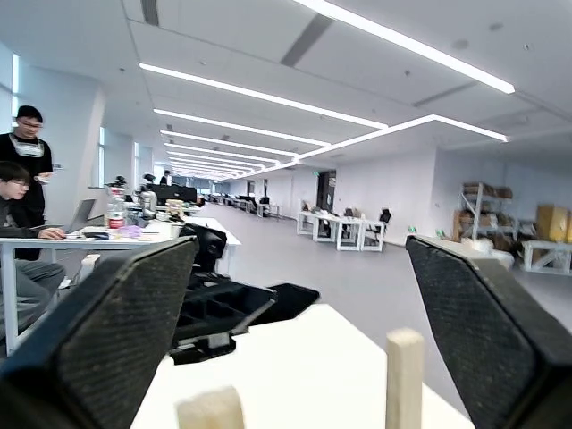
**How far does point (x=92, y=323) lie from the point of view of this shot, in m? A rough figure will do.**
0.05 m from the camera.

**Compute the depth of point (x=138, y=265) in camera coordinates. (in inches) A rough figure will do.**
Depth: 3 in.

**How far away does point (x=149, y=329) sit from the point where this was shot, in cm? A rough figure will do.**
7 cm, roughly.

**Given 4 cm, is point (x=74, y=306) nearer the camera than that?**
nope

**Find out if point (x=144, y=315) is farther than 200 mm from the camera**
nope

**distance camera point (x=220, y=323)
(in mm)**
170 mm, roughly.

